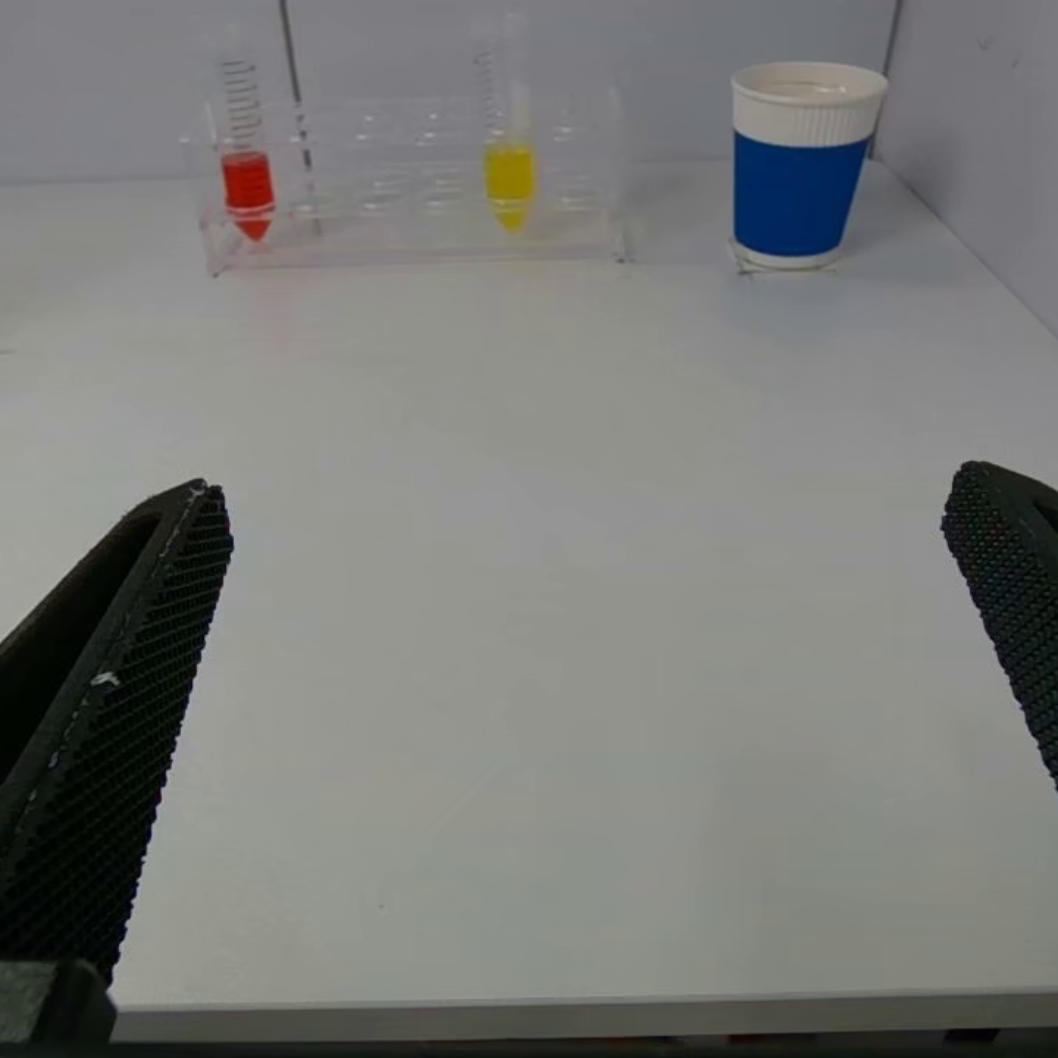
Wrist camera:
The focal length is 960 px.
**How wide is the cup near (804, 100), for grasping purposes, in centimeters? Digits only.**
6.3

